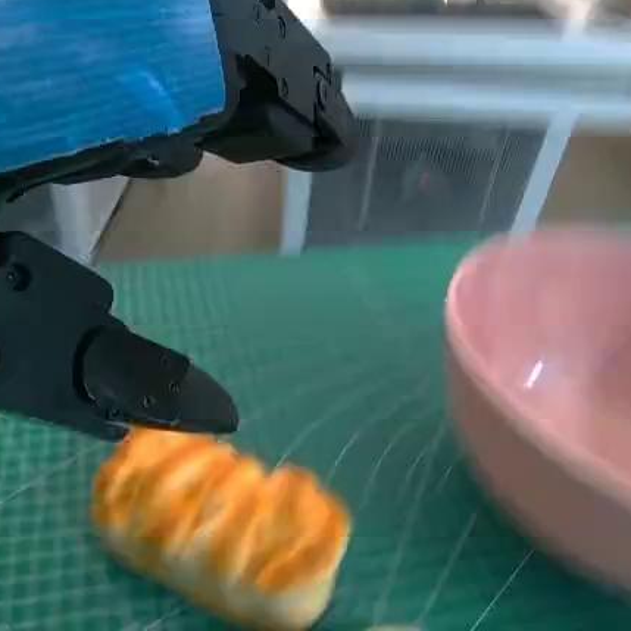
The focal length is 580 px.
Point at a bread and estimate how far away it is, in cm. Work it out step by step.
Position in the image: (219, 525)
Opposite edges: (93, 485), (339, 570)
Size in pixels = √((339 − 93)² + (570 − 485)²) = 260 px
Physical size ≈ 10.3 cm
Distance = focal length × physical size ÷ size in pixels = 580 × 10.3 ÷ 260 = 23.0 cm
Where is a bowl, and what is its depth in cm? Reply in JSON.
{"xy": [594, 412], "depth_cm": 31.3}
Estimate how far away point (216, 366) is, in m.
0.35
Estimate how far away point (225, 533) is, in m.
0.21
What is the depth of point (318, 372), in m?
0.35
